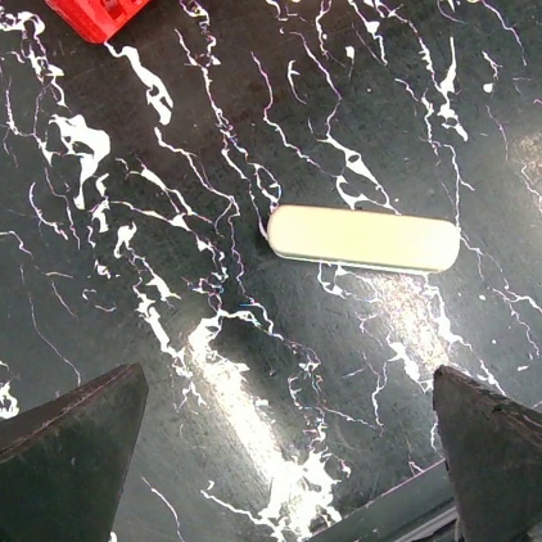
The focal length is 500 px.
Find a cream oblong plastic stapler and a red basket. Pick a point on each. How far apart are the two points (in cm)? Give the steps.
Cream oblong plastic stapler: at (376, 240), depth ≈ 26.8 cm
Red basket: at (98, 19), depth ≈ 26.9 cm
Offset in the image plane ≈ 19.3 cm
Depth offset = 26.9 − 26.8 = 0.1 cm
Straight-line distance = √(offset in the image plane² + depth offset²) = √(19.3² + 0.1²) = 19.3 cm
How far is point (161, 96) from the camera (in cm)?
30.7
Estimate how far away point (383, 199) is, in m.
0.317
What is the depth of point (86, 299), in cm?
31.2
